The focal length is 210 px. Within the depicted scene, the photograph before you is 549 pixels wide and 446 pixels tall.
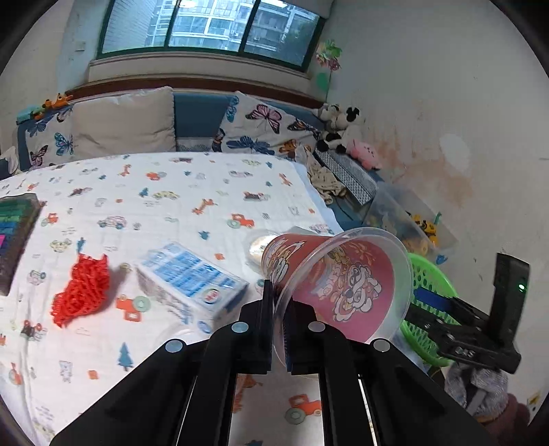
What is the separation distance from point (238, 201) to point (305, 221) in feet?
0.426

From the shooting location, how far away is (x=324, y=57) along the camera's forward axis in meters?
1.029

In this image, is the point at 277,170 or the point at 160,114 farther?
the point at 160,114

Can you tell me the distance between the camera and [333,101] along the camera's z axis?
1377 mm

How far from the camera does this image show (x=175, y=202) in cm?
33.5

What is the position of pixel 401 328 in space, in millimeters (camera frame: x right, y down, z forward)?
(199, 149, 262)

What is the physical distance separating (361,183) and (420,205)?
346 millimetres

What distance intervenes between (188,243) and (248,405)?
0.223m

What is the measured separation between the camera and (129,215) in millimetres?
284

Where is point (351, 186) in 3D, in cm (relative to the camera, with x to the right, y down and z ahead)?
(42.1, -25.7, 107.1)

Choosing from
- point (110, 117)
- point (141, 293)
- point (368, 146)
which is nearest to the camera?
point (141, 293)

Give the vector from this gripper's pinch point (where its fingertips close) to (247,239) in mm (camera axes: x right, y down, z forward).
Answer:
(-40, -26, 191)

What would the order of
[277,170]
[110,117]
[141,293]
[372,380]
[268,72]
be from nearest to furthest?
[372,380] < [141,293] < [277,170] < [110,117] < [268,72]

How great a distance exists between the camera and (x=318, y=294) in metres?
0.138

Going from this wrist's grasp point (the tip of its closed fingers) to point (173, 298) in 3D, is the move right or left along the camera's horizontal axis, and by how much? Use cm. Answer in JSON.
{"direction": "left", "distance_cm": 9.1}

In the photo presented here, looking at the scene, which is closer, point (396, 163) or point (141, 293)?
point (141, 293)

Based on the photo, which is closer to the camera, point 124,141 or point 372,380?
point 372,380

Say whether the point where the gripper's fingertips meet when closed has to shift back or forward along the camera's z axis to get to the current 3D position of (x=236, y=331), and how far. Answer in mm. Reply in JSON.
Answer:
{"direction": "back", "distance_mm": 56}

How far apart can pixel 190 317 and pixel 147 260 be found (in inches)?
2.94

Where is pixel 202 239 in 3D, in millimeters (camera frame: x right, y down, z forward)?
(-103, 9, 296)

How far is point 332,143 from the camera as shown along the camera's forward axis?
120.0cm

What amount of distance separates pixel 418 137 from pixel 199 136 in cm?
121.3

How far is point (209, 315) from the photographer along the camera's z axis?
15.9 centimetres

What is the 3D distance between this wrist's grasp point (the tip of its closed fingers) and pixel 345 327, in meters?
0.063

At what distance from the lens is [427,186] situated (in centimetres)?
86.0

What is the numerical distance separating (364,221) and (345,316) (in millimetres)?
920

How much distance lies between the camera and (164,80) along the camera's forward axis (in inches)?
37.98
